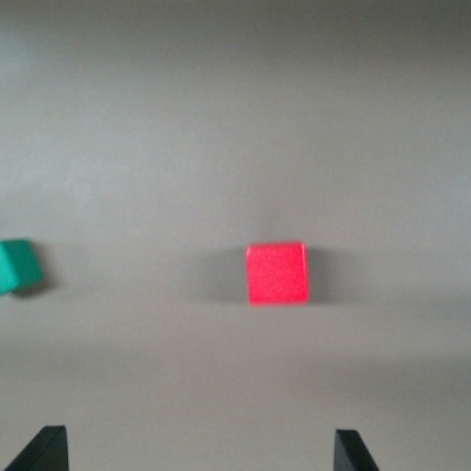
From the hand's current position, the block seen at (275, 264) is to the right.
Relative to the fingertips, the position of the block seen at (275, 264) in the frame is higher.
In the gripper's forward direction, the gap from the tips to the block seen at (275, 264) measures 25.9 centimetres.
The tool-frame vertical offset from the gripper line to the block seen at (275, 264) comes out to 4.0 centimetres up.
